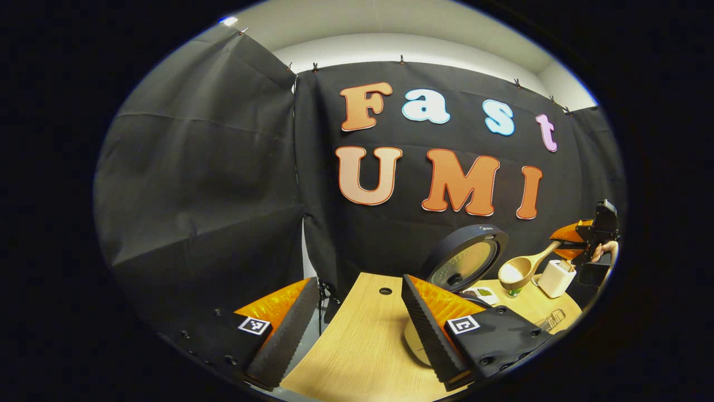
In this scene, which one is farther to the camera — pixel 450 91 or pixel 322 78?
pixel 322 78

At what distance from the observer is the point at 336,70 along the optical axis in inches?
31.27

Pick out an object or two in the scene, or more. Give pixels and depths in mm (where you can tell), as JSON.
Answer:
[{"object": "wooden table", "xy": [362, 345]}, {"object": "wooden spoon", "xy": [519, 271]}, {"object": "dark rice cooker", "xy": [466, 260], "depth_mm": 344}]

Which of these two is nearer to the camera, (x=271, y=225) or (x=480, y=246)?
(x=480, y=246)

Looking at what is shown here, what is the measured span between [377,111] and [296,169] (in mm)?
558

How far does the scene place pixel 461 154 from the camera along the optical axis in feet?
2.258

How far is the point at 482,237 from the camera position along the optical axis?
0.284m

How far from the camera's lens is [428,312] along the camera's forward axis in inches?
3.24

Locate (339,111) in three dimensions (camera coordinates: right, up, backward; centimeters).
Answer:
(-9.5, 56.2, -83.3)

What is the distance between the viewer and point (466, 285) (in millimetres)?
376

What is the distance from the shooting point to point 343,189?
0.916 m

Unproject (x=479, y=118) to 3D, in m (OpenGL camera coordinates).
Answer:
(0.608, 0.487, -0.635)

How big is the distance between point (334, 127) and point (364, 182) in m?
0.372

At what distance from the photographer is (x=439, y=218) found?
766 millimetres

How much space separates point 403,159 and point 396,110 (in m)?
0.292

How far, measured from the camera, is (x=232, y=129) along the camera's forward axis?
0.488 m

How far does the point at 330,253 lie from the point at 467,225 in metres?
0.807

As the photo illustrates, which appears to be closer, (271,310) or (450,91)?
(271,310)
